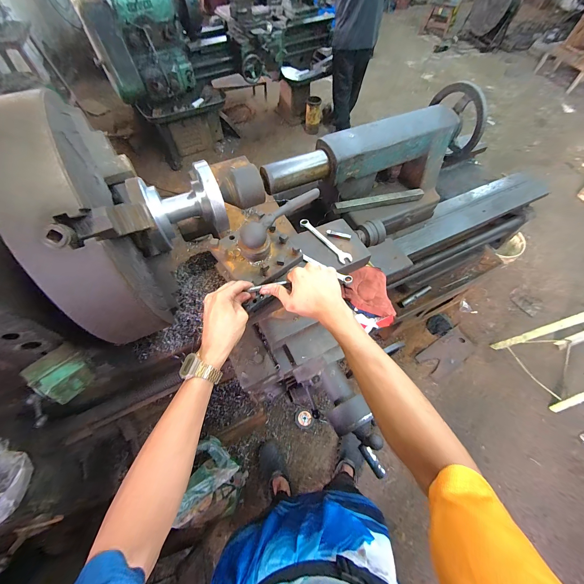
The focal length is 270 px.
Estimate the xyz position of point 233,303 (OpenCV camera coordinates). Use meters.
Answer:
(-0.092, 0.018, 0.416)

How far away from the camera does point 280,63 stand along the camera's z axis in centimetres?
209.5

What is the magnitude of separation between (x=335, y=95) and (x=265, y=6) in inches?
30.33

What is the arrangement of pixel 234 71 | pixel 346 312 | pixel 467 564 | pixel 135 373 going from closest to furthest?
pixel 467 564 < pixel 346 312 < pixel 135 373 < pixel 234 71

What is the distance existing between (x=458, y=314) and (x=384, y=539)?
153.1cm

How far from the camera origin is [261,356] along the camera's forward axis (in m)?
0.653

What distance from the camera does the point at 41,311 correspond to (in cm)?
50.1

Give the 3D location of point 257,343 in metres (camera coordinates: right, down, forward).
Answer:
(-0.087, 0.133, 0.682)

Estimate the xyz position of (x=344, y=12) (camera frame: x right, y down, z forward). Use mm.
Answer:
(370, -1976, 1876)

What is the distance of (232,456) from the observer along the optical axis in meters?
1.244

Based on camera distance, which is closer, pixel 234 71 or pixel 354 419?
pixel 354 419

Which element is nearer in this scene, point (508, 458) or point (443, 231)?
point (443, 231)

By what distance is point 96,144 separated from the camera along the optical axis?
530 mm

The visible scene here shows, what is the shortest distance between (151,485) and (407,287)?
1211 mm

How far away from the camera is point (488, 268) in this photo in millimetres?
1361

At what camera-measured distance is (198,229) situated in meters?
0.879

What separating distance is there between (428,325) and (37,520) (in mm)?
1764

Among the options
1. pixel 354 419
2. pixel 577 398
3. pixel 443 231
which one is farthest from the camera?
pixel 577 398

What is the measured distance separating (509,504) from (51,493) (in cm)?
177.9

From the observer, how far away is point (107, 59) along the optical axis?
1.645 m

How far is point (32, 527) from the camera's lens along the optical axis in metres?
0.605

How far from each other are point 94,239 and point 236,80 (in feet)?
8.184

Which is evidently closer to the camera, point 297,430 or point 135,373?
point 135,373
